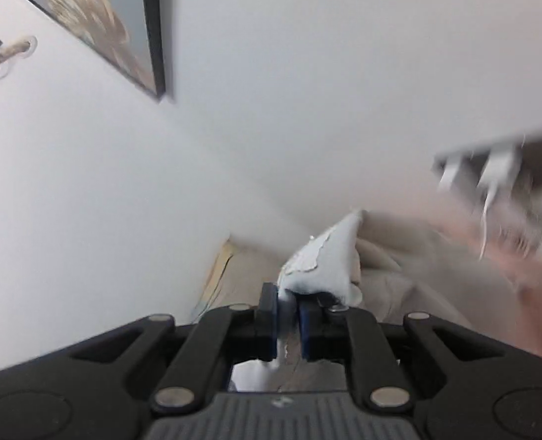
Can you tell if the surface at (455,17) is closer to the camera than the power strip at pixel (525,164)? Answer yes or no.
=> yes
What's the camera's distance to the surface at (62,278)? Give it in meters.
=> 1.236 meters
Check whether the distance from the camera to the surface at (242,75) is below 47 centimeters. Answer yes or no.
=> no
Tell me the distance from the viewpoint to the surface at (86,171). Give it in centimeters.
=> 126.9 centimeters
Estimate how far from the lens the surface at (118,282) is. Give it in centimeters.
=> 128.4 centimeters
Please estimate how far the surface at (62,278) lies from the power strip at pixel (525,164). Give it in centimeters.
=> 143.2 centimeters
